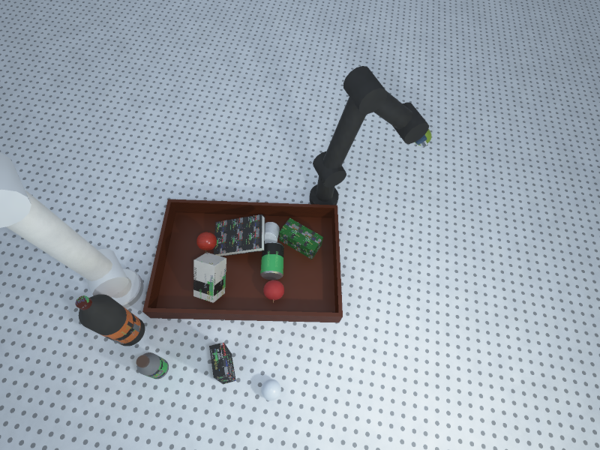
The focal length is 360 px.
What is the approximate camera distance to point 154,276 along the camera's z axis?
112.8 cm

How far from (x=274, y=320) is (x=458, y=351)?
0.589 meters

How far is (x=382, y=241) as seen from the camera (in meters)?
1.309

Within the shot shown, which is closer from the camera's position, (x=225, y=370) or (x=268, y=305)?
(x=225, y=370)

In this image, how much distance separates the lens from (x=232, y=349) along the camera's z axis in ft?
3.614

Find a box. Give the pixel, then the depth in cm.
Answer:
[209, 277], 108.6 cm

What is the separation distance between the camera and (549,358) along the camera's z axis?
1.137 m

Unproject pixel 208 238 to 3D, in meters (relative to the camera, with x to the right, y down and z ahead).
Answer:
(-0.298, 0.043, 1.175)

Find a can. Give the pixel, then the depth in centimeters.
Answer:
(272, 261), 116.7 centimeters

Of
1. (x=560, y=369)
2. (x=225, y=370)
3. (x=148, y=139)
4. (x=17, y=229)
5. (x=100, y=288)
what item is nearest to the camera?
(x=17, y=229)

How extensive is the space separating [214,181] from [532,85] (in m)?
1.611

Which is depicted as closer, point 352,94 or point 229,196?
point 352,94

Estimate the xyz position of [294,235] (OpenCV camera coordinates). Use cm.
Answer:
(-1.9, 3.7, 122.1)

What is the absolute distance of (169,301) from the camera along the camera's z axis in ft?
3.806

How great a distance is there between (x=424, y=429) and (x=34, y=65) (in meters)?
2.159

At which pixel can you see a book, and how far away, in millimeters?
[240, 235], 1203 millimeters

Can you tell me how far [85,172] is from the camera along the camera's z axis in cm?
139.0

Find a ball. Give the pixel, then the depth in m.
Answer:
(271, 389), 1.002 m

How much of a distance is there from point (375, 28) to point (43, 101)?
1.649 m

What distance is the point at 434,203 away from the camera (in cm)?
140.2

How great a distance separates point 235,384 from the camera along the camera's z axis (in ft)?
3.463
